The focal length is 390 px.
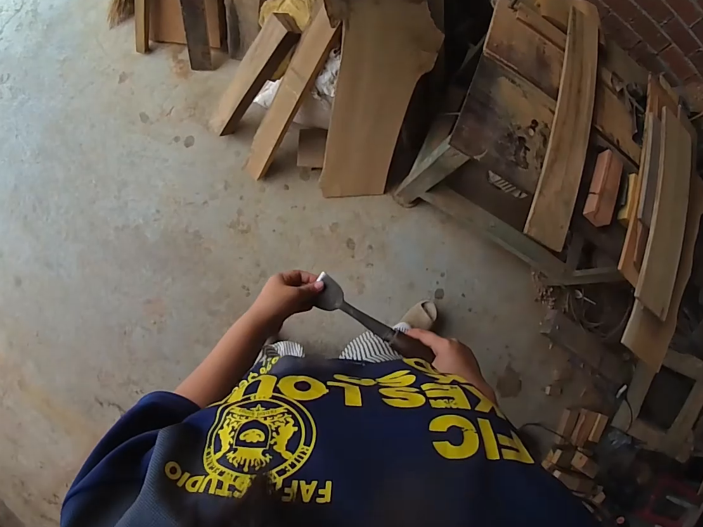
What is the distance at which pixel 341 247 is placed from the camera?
1.464m

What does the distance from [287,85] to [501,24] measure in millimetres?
656

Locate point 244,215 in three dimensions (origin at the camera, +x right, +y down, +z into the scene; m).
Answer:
(-0.398, -0.179, 1.404)

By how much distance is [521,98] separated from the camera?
771 mm

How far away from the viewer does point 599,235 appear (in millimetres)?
790

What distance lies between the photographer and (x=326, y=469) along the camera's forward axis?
22.2 cm

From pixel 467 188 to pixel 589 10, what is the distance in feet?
2.498

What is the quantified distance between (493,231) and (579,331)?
2.328 ft

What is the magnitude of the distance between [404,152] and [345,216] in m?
0.339

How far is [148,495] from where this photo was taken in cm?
18.4

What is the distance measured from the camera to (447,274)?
1.527 meters

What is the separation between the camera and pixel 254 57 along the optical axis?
3.476 feet

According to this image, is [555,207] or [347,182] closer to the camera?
[555,207]

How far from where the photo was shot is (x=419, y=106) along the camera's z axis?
1371 millimetres

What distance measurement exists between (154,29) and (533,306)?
204.6 centimetres

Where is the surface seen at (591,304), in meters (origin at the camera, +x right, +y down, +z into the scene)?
(1.115, 0.206, 1.542)

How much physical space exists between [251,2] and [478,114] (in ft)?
3.087

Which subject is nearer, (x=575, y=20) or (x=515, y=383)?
(x=575, y=20)

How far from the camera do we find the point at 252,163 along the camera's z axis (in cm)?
134.0

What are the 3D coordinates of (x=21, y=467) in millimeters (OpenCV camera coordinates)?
(-1442, 1009, 1119)

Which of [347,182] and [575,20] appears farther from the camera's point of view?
[347,182]
